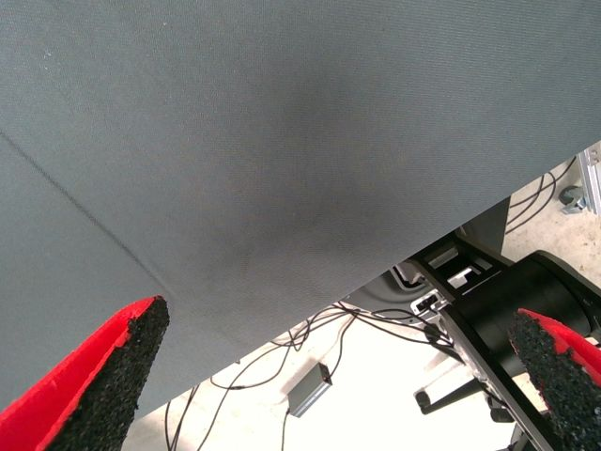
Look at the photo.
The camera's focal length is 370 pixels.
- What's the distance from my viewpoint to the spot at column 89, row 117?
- Maybe 6.7 inches.
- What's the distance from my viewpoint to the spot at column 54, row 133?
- Maybe 6.7 inches.
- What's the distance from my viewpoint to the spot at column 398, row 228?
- Maybe 9.0 inches.
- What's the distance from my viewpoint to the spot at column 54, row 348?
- Maybe 8.6 inches.
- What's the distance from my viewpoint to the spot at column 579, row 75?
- Maybe 8.1 inches.
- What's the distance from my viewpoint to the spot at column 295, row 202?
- Maybe 8.2 inches.
